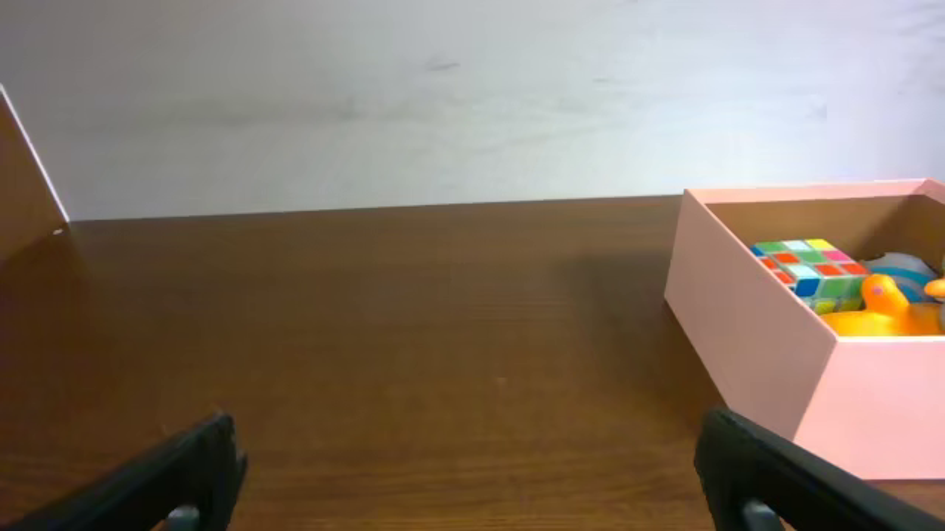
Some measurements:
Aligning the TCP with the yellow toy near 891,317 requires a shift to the right.
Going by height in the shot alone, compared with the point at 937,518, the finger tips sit higher.
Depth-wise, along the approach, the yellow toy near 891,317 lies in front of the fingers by 17 cm.
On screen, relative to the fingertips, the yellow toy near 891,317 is higher.
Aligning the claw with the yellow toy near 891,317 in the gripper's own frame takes 25 cm to the right and 8 cm down.
